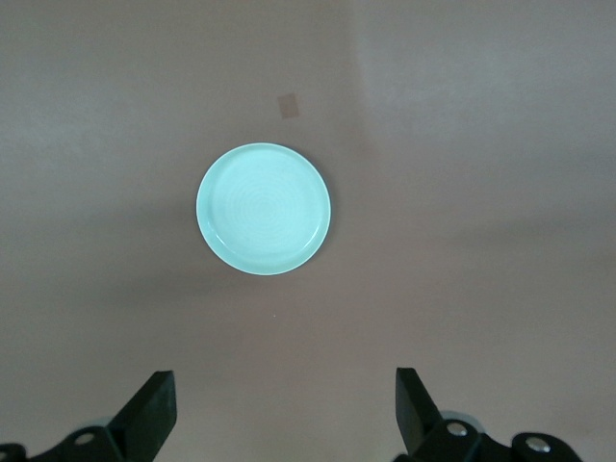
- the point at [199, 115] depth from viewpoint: 49.6 cm
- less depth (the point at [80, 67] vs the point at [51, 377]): the point at [80, 67]
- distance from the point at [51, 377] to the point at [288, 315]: 39.8 cm
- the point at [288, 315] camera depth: 56.9 cm
